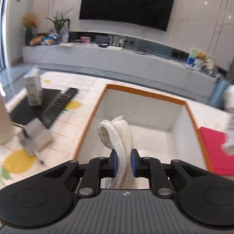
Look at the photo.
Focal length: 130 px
I want the one farther from the camera, the spot at pixel (212, 57) or the bin at (96, 106). Format: JSON
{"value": "spot at pixel (212, 57)"}
Give me the range from the camera to the spot at pixel (53, 70). In cm, please. A rough figure will do. Format: JSON
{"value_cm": 163}
Judging from the image, how far is the bin at (96, 106) from the spot at pixel (212, 57)? In cm, please. A rough figure will do. Format: JSON
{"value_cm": 204}
Which of these is closer to the viewer: the spot at pixel (124, 62) or the spot at pixel (217, 150)? Format: JSON
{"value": "spot at pixel (217, 150)"}
